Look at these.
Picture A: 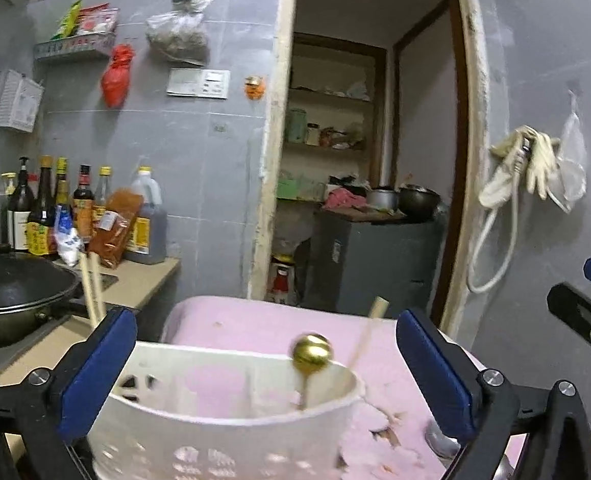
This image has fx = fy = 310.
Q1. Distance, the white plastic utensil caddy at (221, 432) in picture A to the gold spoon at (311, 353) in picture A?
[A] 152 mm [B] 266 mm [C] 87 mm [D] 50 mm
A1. C

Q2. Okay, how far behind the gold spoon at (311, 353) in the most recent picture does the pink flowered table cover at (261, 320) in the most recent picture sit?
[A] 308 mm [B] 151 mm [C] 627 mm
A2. A

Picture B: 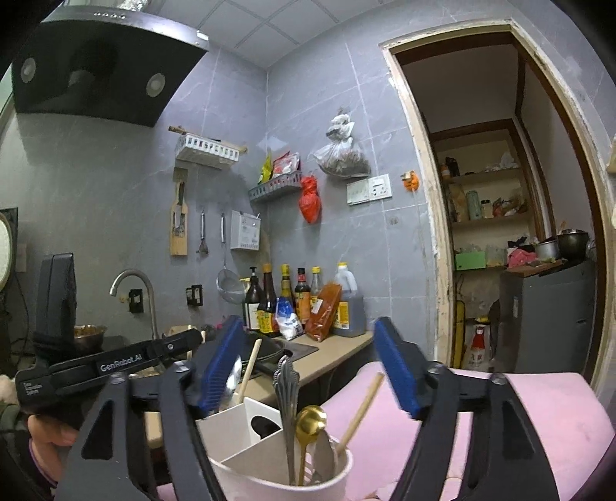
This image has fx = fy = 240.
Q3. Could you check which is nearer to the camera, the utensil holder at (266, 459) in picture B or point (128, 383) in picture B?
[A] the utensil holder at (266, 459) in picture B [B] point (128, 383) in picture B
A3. B

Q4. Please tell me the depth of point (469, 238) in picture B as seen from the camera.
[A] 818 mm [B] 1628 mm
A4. B

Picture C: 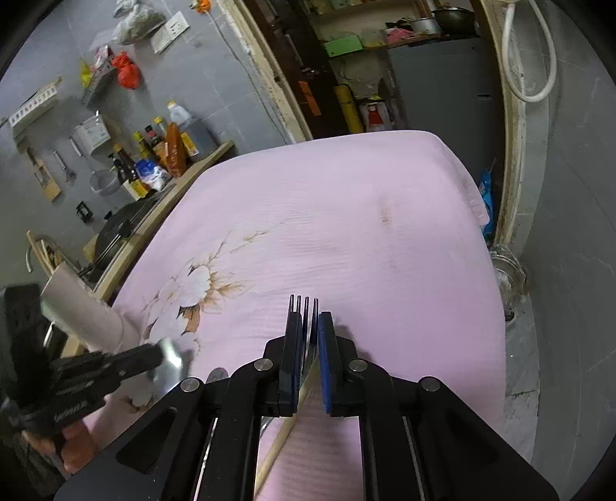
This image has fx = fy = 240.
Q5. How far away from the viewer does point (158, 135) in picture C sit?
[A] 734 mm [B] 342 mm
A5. A

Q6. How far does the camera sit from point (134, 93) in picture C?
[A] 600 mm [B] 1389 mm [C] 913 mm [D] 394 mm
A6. A

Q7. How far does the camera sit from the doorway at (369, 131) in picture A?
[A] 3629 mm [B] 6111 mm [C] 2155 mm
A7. C

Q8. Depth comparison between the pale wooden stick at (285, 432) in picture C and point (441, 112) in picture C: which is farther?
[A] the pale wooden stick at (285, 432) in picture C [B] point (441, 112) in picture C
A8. B

